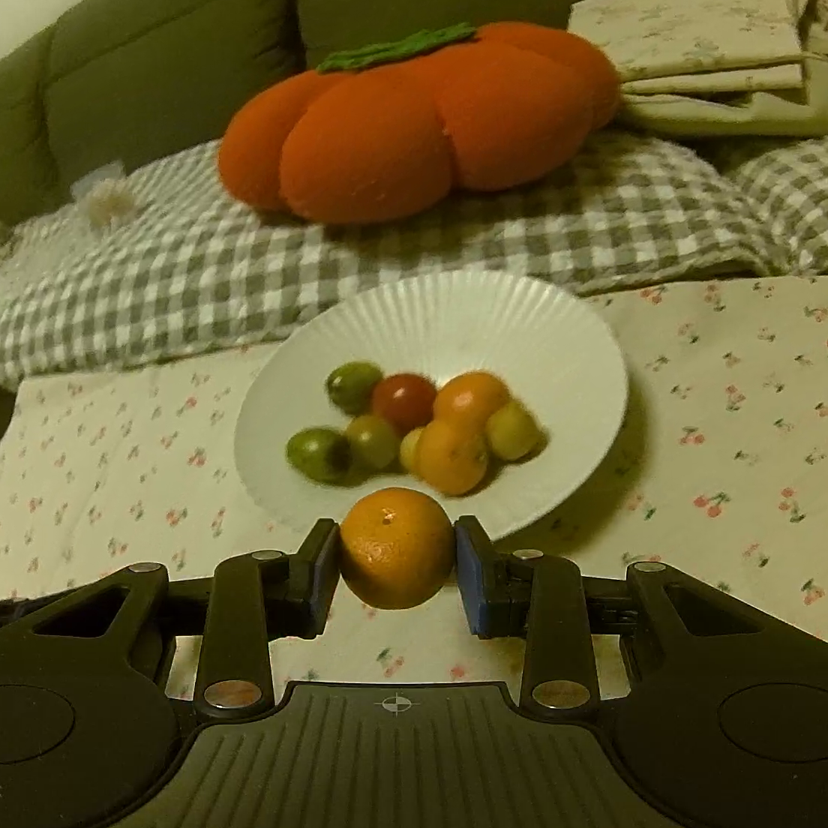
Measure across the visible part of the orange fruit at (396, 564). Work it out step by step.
Real size ≈ 2.8 cm
Endpoints: (395, 487), (398, 608)
Apparent size = √((398 − 395)² + (608 − 487)²) = 121 px
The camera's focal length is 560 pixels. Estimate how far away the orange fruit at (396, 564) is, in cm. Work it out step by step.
Depth = focal length × real size ÷ apparent size = 560 × 2.8 ÷ 121 = 13.0 cm
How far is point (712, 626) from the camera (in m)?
0.069
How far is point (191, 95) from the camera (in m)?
0.808
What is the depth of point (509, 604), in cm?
9.1
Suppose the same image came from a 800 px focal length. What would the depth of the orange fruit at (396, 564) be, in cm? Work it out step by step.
Depth = focal length × real size ÷ apparent size = 800 × 2.8 ÷ 121 = 18.5 cm
